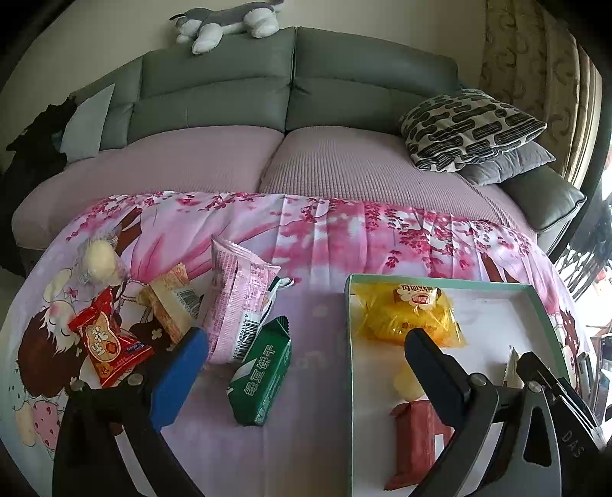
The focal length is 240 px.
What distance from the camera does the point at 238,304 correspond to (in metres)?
0.157

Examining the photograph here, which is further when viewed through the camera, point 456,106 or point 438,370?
point 456,106

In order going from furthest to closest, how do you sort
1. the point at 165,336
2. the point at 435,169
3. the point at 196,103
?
the point at 196,103
the point at 435,169
the point at 165,336

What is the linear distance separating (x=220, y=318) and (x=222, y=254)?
46mm

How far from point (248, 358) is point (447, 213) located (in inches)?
16.71

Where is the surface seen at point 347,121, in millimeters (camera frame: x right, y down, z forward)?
(161, -536, 762)

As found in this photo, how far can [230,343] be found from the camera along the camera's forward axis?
0.499ft

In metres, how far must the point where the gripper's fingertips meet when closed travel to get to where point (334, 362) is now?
0.079

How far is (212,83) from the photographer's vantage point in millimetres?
715

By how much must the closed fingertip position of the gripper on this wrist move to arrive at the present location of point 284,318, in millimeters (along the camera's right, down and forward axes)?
(-14, 4, 31)

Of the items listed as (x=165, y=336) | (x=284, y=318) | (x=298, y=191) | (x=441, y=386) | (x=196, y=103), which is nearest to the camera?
(x=441, y=386)

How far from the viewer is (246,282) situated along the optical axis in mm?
164

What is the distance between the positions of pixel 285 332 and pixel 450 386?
0.382 ft

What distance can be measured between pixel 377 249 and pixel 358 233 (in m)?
0.036

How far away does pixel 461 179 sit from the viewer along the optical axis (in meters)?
0.474

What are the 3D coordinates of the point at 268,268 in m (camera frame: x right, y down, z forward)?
(-0.029, 0.005, 0.188)

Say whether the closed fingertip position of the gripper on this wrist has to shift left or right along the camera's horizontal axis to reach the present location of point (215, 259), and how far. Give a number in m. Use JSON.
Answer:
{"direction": "left", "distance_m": 0.066}

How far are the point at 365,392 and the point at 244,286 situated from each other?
5.04 inches

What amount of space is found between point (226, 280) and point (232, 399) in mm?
82

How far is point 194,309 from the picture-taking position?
0.576ft

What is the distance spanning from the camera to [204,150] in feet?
1.799

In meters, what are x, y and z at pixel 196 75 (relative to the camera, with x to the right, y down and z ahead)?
(-0.463, -0.805, 0.683)

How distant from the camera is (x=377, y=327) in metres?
0.175

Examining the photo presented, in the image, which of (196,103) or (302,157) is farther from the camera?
(196,103)

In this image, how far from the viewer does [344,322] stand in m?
0.215

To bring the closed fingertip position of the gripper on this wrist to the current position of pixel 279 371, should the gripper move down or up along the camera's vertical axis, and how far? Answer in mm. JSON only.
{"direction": "down", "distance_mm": 40}

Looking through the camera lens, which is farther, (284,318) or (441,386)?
(284,318)
